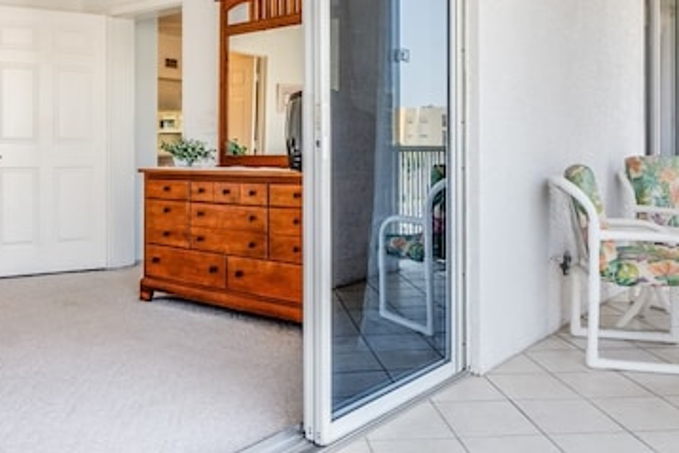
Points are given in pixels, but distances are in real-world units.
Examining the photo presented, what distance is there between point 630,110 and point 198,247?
2.89 meters

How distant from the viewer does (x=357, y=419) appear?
2.15 m

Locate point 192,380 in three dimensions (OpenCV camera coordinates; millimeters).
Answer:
(-585, 601, 2561)

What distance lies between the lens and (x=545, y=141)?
307 cm

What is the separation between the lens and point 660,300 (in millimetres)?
3731

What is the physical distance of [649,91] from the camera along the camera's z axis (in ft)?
15.3

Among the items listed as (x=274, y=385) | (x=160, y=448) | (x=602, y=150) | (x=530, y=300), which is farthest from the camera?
(x=602, y=150)

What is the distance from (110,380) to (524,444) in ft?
5.12

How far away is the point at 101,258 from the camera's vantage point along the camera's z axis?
4.91m

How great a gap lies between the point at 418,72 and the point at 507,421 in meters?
1.31

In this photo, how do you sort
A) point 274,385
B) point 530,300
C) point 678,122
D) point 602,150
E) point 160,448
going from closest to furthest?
point 160,448 → point 274,385 → point 530,300 → point 602,150 → point 678,122

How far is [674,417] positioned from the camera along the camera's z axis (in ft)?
7.48

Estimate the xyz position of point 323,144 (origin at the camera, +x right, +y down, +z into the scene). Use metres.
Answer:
(-0.05, -0.25, 1.93)

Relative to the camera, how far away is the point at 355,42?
2133 millimetres

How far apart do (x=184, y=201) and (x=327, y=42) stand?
6.47ft

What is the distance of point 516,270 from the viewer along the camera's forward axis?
291cm

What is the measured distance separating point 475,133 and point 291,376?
4.05ft

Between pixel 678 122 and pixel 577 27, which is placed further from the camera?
pixel 678 122

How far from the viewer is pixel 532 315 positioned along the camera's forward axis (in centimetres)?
308

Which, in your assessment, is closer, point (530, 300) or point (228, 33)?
point (530, 300)

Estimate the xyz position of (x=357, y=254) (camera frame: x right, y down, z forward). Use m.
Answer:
(0.06, 0.09, 2.20)

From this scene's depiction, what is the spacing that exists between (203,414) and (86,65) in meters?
3.45

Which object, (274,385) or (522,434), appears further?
(274,385)
